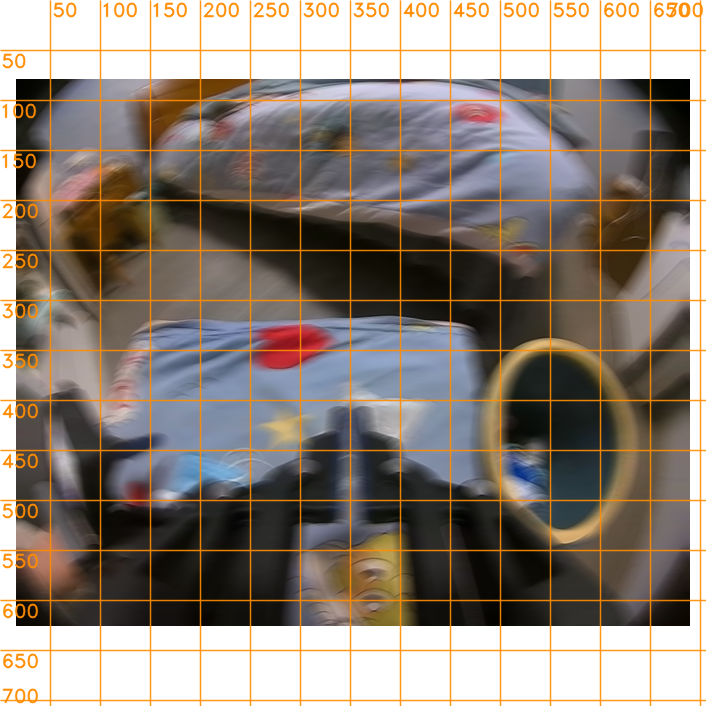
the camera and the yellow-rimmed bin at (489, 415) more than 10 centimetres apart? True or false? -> True.
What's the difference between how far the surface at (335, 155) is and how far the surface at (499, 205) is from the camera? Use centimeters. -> ~18.9 centimetres.
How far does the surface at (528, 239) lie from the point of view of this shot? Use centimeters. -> ~22.9 centimetres.
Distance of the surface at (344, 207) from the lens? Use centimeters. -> ~45.8 centimetres.
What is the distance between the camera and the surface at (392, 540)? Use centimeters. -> ~19.7 centimetres.
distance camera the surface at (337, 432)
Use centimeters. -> ~10.1 centimetres.
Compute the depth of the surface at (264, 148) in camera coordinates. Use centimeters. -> ~52.3 centimetres.
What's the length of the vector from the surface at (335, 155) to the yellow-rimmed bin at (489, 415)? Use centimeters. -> ~55.2 centimetres.
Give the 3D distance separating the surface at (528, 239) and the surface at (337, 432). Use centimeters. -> ~30.1 centimetres.
